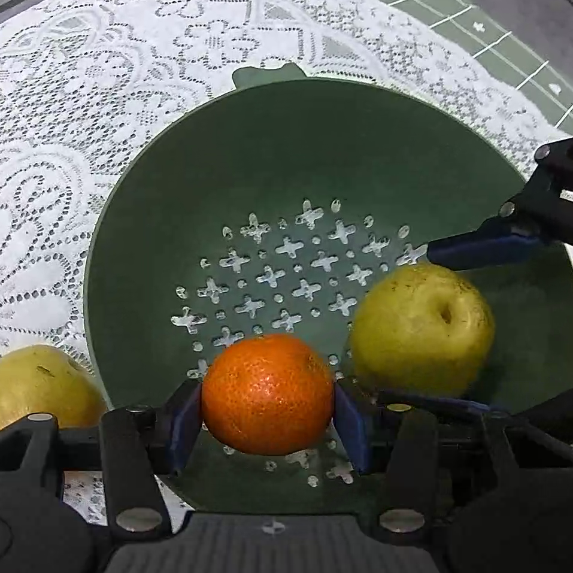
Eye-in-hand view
### Would the green perforated colander need a longer hook than the orange mandarin located at column 267, row 392 to pull it in to the camera?
yes

### Suppose a caption reads 'the green perforated colander appears on the right side of the yellow-green pear'. Is the caption in error?
yes

### If someone meant to list the orange mandarin located at column 267, row 392 and the yellow-green pear from right to left but mistakenly went left to right, which would they name first, the orange mandarin located at column 267, row 392 or the yellow-green pear?
the orange mandarin

### Turn the image a quarter turn counterclockwise. Which of the yellow-green pear or the green perforated colander would then be further right?
the yellow-green pear

